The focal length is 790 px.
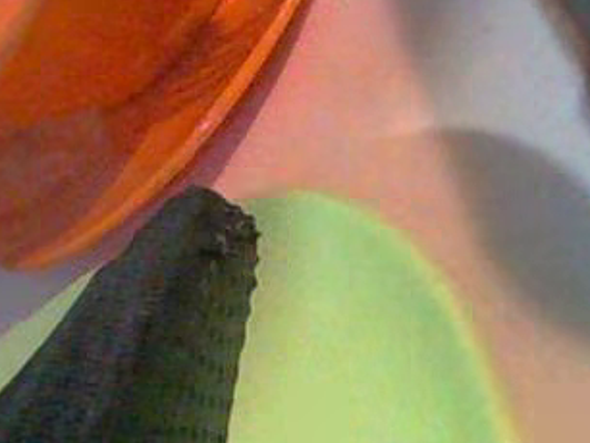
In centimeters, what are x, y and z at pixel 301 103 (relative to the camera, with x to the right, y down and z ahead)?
(0.2, -3.2, 21.3)

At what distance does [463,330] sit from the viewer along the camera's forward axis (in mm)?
138

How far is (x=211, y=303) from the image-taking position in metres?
0.088

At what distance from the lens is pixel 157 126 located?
0.794ft

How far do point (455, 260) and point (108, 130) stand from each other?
14.5cm

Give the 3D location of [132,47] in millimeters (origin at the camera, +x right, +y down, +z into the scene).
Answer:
(-45, -49, 226)

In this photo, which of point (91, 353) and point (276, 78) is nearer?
point (91, 353)

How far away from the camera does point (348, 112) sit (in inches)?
7.86

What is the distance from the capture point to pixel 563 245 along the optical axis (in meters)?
0.136

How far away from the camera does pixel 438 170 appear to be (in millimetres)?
168

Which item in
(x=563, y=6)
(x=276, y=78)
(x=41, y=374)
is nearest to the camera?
(x=41, y=374)

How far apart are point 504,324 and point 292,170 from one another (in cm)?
8.3

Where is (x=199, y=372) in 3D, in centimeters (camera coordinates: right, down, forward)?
(-0.9, 1.6, 8.4)

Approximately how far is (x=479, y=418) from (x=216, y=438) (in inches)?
2.13

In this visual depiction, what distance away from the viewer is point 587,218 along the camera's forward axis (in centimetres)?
13.4

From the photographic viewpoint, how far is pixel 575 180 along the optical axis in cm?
13.9

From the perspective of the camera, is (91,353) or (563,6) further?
(563,6)

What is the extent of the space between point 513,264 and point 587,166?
23 millimetres

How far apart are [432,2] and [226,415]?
136mm

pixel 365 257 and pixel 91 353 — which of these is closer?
pixel 91 353

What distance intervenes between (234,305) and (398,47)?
0.120 meters

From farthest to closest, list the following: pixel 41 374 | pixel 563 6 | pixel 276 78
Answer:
pixel 276 78 → pixel 563 6 → pixel 41 374

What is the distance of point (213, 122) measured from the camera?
0.734ft
